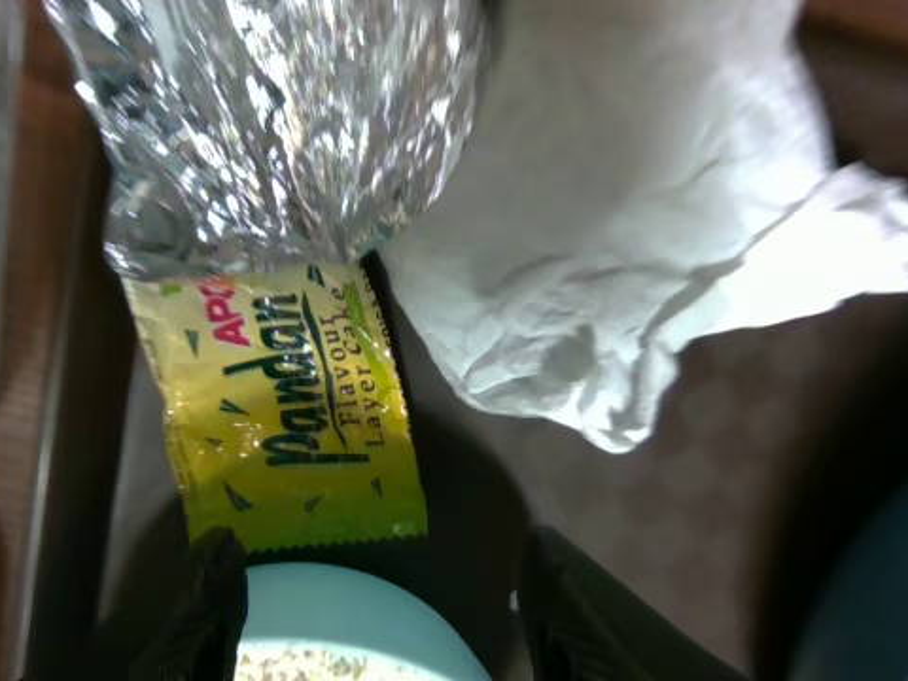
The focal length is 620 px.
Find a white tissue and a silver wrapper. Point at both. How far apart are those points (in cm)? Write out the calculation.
White tissue: at (649, 220), depth ≈ 12.5 cm
Silver wrapper: at (314, 169), depth ≈ 10.1 cm
Difference in the image plane ≈ 6.6 cm
Depth difference = 12.5 − 10.1 = 2.4 cm
Distance = √(difference in the image plane² + depth difference²) = √(6.6² + 2.4²) = 7.0 cm
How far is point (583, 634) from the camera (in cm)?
6.9
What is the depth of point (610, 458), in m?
0.151
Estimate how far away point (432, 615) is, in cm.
13.9
